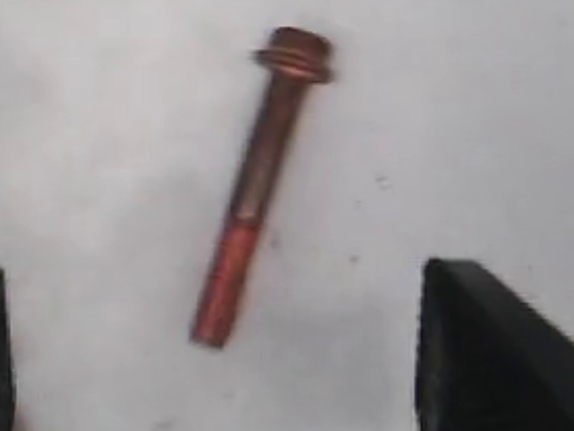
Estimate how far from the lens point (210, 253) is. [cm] Approx. 26.6 centimetres.
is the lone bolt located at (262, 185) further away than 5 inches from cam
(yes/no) Yes.
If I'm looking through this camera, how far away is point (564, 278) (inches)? Approx. 10.2 inches.
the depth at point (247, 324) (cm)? Approx. 26.2 centimetres.
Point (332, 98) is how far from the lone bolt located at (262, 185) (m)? Approx. 0.032 metres.
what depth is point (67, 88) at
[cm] Approx. 27.8 centimetres.
